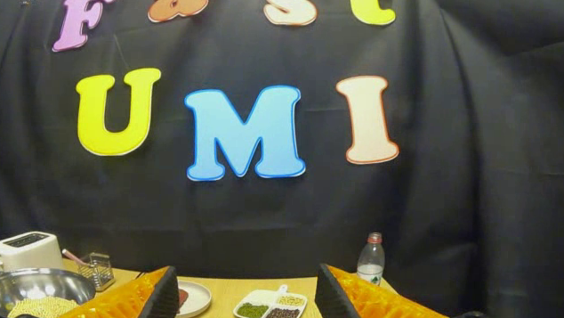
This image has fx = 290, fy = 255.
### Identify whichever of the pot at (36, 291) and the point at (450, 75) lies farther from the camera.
the point at (450, 75)

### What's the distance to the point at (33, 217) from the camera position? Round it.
about 75 cm

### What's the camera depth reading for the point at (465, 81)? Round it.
about 72 cm

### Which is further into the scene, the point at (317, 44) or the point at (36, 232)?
the point at (317, 44)

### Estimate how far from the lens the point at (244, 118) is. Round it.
about 85 cm

